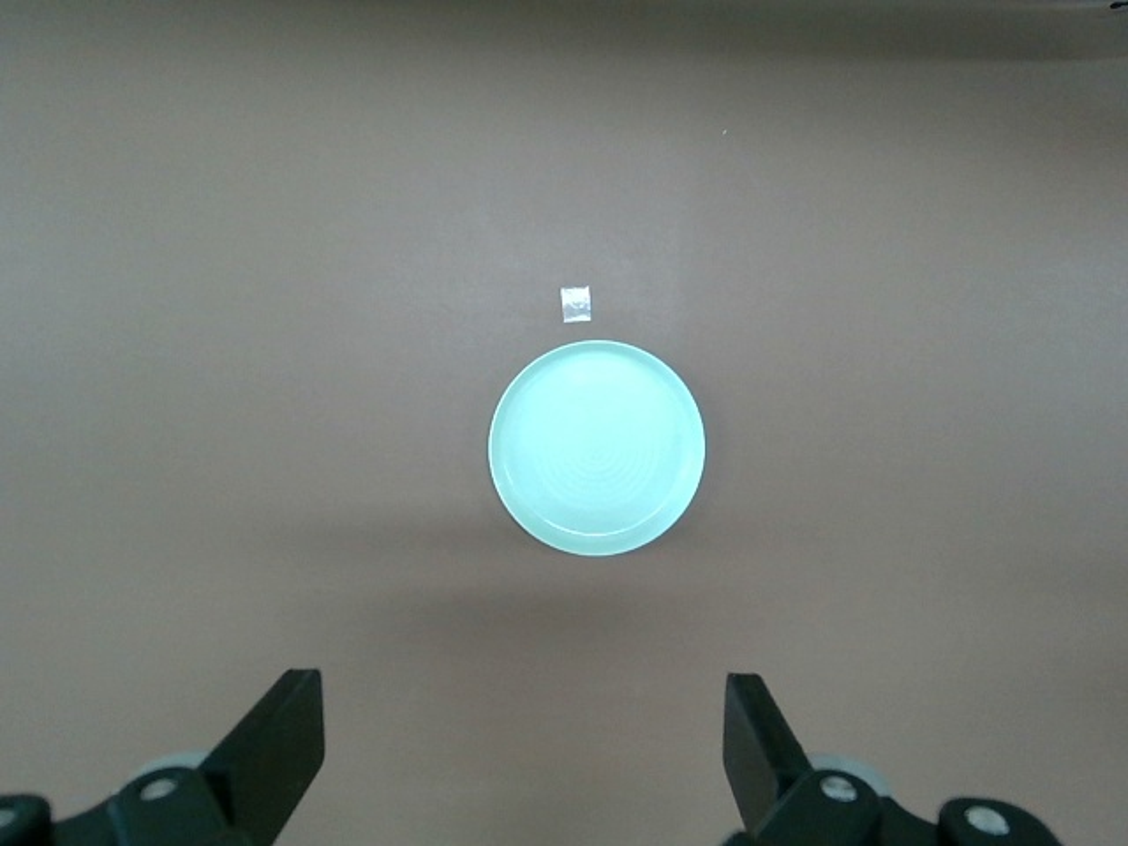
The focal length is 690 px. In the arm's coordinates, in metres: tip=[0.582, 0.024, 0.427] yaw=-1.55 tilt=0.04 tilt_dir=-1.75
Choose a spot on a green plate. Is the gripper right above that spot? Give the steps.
Green plate: at (596, 432)
Where the gripper would land: (538, 455)
Offset right in the image ≈ 0.051 m
Offset up in the image ≈ 0.018 m
Image right, in the arm's axes = (cos(yaw), sin(yaw)) = (cos(-1.55), sin(-1.55)) = (0.021, -1.000)
Image up, in the arm's axes = (-sin(yaw), cos(yaw)) = (1.000, 0.021)
Move = offset right × image right + offset up × image up = 0.051 × (0.021, -1.000) + 0.018 × (1.000, 0.021) = (0.019, -0.051) m
New position = tip + move = (0.582, 0.024) + (0.019, -0.051) = (0.601, -0.027) m
Distance to move = √(0.019² + (-0.051)²) = 0.054 m
Lined up (within 0.02 m)? 0.054 ≥ 0.02, so no
